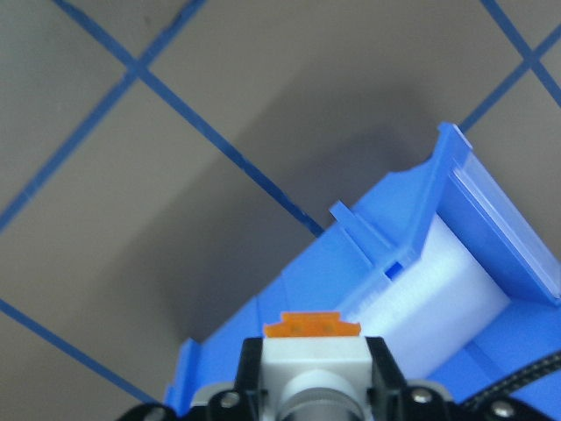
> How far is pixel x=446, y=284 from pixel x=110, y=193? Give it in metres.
0.308
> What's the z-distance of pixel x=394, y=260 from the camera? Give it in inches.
9.6
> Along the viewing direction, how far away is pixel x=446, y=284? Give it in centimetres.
37.2
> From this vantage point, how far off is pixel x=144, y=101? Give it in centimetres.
32.7
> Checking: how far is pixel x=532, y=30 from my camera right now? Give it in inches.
13.7
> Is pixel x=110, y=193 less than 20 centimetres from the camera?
no
